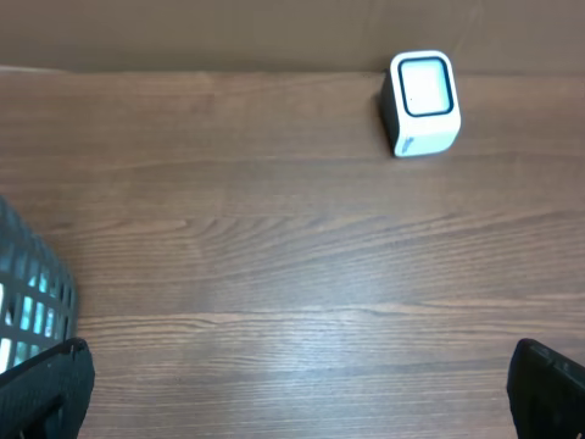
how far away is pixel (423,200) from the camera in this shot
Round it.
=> 56 cm, roughly.
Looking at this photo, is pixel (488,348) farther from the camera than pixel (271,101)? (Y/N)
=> N
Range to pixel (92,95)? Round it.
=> Approximately 59 cm.
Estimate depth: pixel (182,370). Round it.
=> Roughly 45 cm.
